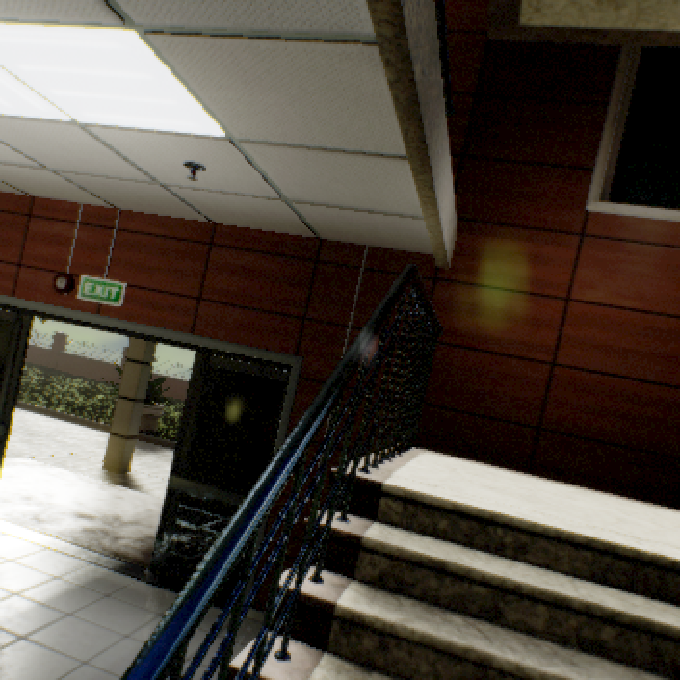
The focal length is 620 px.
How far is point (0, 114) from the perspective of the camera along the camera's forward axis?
376 cm

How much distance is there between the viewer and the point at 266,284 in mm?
5384

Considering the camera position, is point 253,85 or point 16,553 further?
point 16,553

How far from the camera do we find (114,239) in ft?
18.9

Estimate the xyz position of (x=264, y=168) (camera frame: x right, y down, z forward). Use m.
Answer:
(-0.47, -1.02, 3.76)

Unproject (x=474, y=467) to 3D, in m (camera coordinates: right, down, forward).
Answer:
(0.93, 0.91, 4.36)

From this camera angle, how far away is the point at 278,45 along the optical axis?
7.67ft

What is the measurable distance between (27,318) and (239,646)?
3913 mm

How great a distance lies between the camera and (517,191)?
504 cm

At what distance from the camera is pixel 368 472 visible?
2.76m

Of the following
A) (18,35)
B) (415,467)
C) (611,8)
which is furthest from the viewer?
(611,8)

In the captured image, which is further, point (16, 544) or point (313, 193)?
point (16, 544)

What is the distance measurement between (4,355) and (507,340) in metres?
4.96

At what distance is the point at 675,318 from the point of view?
4.70m

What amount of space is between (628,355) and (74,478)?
712cm

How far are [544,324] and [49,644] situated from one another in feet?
13.9

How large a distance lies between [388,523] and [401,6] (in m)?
1.88

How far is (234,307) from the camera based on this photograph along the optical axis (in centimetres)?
542

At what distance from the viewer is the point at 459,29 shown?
5.29m

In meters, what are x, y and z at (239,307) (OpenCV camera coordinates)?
(-0.90, -0.27, 5.41)

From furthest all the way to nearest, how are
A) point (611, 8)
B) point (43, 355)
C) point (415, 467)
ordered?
point (43, 355)
point (611, 8)
point (415, 467)

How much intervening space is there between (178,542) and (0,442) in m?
2.22

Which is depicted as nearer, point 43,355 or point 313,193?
point 313,193
